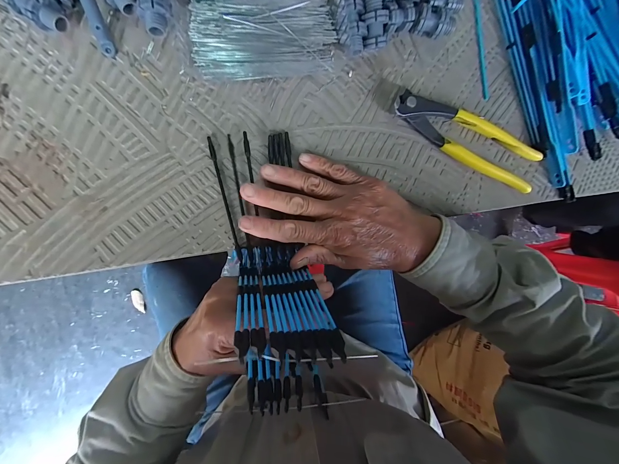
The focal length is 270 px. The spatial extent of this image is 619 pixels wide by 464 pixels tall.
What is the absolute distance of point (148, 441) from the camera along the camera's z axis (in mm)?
218

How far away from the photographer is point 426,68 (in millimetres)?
267

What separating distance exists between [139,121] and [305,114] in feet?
0.47

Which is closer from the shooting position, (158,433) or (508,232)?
(158,433)

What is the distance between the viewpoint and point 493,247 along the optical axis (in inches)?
9.52

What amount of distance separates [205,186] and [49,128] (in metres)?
0.13

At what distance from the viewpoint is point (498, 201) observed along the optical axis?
277mm

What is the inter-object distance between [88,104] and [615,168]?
53.2 centimetres

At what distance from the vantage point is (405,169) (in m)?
0.26

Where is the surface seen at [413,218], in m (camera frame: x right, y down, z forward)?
(0.091, -0.012, 0.234)

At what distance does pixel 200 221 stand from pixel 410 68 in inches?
9.84

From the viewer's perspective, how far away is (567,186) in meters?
0.28

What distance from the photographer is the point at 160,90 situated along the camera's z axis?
0.23 metres

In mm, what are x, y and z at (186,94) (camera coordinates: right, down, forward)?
(-107, -119, 231)

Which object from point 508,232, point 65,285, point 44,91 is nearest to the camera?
point 44,91

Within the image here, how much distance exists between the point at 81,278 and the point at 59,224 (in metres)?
0.89

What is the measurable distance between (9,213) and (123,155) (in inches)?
3.75

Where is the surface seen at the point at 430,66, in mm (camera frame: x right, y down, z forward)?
(121, -167, 267)

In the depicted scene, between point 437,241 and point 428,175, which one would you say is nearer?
point 437,241

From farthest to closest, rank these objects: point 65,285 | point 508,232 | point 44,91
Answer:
point 508,232 → point 65,285 → point 44,91

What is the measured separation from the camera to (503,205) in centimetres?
27.8

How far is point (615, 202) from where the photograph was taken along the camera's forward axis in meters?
0.66
